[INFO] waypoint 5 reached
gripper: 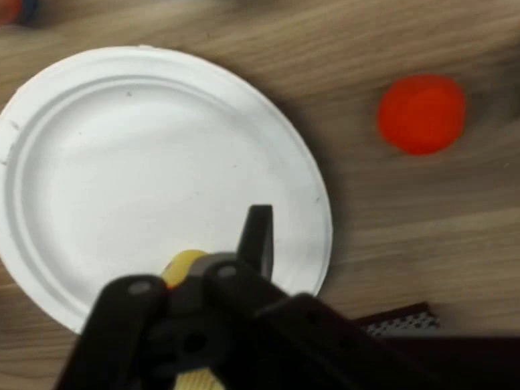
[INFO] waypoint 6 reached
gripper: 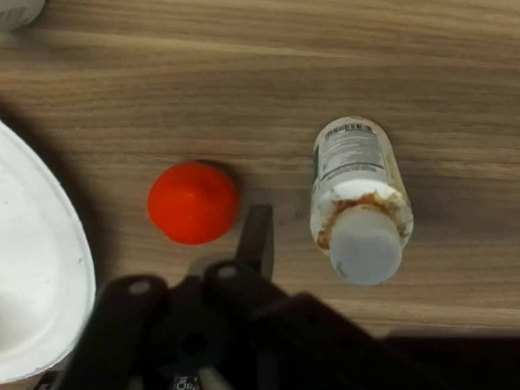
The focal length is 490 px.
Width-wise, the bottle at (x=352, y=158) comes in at 0.040 metres.
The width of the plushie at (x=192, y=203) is 0.045 metres.
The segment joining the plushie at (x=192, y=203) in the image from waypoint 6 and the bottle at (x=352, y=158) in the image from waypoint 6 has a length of 0.081 metres.
